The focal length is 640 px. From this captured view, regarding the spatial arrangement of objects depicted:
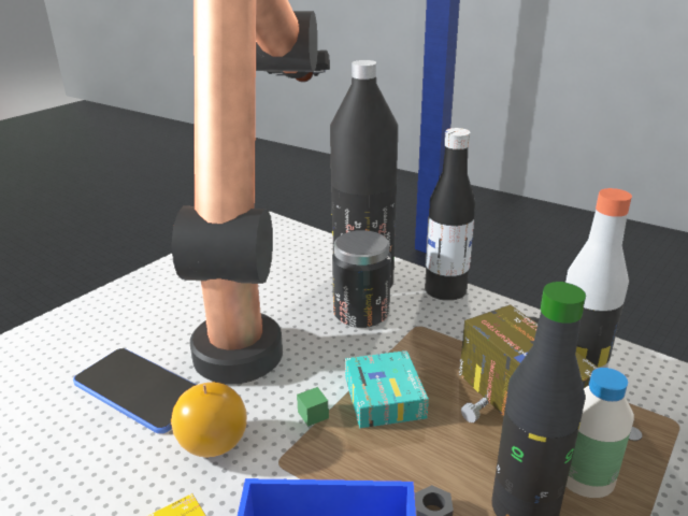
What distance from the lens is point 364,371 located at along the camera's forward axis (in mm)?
706

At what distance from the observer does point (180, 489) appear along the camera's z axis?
0.604m

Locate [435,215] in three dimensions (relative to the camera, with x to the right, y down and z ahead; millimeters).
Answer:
(120, -55, 829)

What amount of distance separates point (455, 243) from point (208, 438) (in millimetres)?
408

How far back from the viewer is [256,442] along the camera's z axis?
2.150 ft

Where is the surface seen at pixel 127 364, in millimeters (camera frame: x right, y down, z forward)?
(-257, 127, 755)

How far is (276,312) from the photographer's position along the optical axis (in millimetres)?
861

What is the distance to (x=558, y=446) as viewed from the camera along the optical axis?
0.505 m

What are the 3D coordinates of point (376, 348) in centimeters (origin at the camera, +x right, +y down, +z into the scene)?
(4.1, 11.2, 78.9)

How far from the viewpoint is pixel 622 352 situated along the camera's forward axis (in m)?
0.777

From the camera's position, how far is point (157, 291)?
0.911 metres

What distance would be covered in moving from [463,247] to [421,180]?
1.818 metres

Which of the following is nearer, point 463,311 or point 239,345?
point 239,345

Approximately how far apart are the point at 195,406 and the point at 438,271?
39.1 cm

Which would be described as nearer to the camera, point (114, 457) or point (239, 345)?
point (114, 457)

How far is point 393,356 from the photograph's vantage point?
2.391 feet

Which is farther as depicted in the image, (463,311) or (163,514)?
(463,311)

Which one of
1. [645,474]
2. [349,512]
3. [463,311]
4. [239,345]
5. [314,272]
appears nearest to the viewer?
[349,512]

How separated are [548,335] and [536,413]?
0.064m

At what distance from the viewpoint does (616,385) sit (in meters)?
0.546

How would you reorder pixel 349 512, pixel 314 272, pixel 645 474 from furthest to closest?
pixel 314 272, pixel 645 474, pixel 349 512

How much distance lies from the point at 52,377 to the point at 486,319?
507 mm

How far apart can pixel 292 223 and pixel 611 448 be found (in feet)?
2.195
